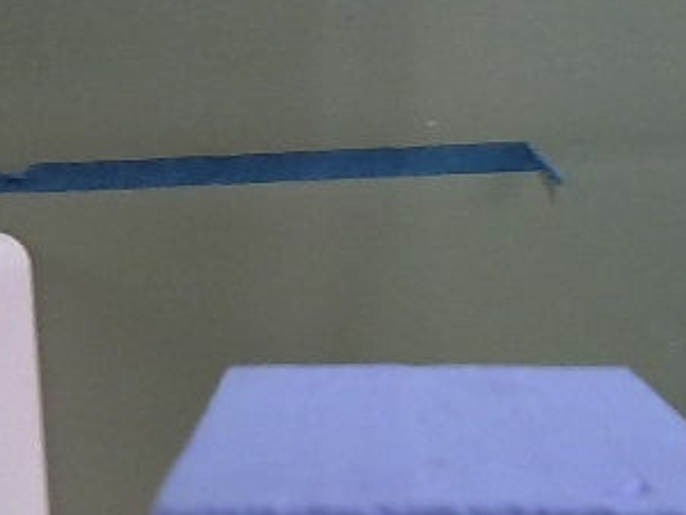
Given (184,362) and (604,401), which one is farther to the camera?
(184,362)

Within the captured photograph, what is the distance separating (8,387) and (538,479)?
25.4cm

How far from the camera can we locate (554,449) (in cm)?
10.5

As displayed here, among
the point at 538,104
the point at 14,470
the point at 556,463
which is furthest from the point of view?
the point at 538,104

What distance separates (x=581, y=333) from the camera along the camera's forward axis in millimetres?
357

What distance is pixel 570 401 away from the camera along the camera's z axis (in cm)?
11.8

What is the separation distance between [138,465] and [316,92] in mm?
140

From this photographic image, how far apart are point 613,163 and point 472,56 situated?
2.34 inches

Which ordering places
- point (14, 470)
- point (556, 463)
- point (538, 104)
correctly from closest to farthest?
point (556, 463), point (14, 470), point (538, 104)

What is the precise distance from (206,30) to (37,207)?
8.3cm

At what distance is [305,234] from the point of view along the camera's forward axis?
14.09 inches

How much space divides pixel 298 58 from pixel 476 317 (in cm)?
10.6

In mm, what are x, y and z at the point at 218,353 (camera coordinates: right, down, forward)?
(-42, 32, 362)

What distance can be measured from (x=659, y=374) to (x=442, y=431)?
26.6 centimetres

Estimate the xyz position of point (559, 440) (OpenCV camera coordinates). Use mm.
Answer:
(22, 18, 108)

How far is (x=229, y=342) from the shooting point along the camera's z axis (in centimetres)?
36.1

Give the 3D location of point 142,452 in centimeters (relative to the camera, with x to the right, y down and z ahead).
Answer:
(-6.8, 6.5, 36.5)

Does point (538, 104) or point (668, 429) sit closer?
point (668, 429)

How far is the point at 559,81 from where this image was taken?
0.35 m

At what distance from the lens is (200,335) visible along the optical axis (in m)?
0.36

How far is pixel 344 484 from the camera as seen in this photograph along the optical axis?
98 mm

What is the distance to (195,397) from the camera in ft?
1.19

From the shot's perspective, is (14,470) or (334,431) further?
(14,470)
